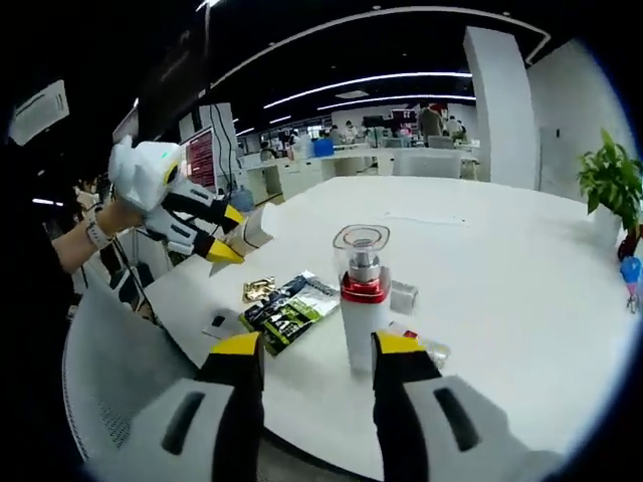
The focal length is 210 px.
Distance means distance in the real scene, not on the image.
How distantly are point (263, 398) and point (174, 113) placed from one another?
0.719 metres

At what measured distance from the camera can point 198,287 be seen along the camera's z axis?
414mm

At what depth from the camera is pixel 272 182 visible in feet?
12.939

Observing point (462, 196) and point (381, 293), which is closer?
point (381, 293)

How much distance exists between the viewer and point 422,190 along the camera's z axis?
0.774 meters

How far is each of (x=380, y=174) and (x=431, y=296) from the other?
216.9 centimetres

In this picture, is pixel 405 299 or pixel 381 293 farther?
pixel 405 299

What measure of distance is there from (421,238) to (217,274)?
1.564 feet

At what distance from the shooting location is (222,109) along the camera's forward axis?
12.611 ft

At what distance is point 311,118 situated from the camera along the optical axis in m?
4.998

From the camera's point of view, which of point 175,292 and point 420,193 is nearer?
point 175,292

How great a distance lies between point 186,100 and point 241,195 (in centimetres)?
328.0

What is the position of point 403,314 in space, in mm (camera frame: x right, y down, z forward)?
(119, 104, 270)

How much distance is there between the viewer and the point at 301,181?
9.498ft

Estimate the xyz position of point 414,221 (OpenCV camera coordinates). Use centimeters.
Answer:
(25.7, -5.2, 52.8)

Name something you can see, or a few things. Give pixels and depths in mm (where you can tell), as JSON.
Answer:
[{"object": "clear jar", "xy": [403, 296]}, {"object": "red-collared pump bottle", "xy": [361, 302], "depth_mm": 151}, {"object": "small tube", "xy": [439, 353], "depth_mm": 171}, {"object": "green sachet", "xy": [289, 311], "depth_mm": 310}]

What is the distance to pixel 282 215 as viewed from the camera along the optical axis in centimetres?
74.9

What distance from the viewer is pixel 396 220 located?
54.9 cm
